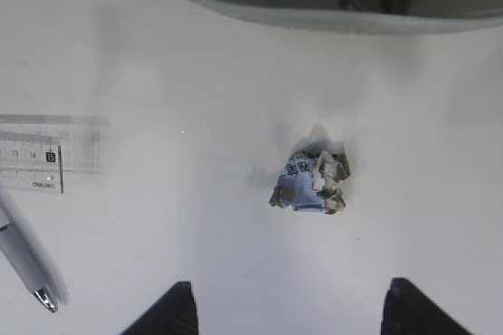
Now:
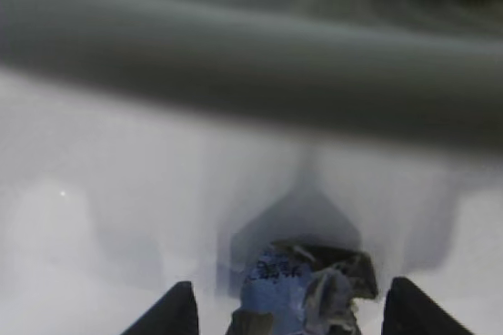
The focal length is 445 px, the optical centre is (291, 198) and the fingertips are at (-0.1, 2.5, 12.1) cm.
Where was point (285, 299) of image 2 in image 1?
[301, 185]
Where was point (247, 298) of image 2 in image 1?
[281, 183]
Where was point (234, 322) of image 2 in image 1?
[275, 192]
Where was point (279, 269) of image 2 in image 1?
[298, 167]
